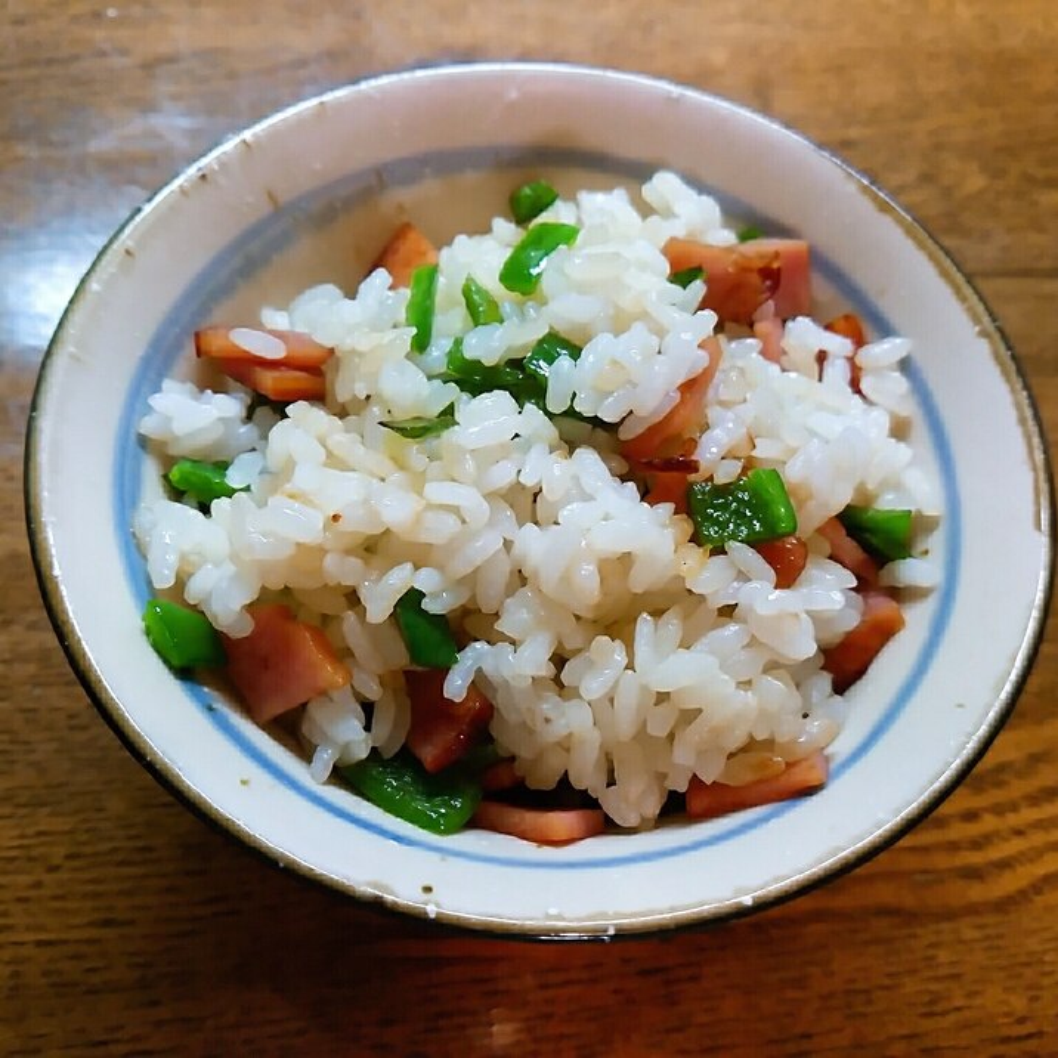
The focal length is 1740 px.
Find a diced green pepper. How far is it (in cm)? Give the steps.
Pixel: (415, 791)
Edge pixels: (339, 769), (475, 810)
Apparent size = sqrt((475 - 339)^2 + (810 - 769)^2) = 142 px
Physical size: about 1.8 cm
Distance = focal length * physical size / apparent size = 1740 * 1.8 / 142 = 22.1 cm
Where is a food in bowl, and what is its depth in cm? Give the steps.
Pixel: (548, 516)
Edge pixels: (141, 545), (933, 492)
Apparent size = sqrt((933 - 141)^2 + (545 - 492)^2) = 794 px
Physical size: about 10.2 cm
Distance = focal length * physical size / apparent size = 1740 * 10.2 / 794 = 22.4 cm
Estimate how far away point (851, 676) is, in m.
0.232
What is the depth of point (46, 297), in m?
0.275
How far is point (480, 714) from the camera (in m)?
0.219
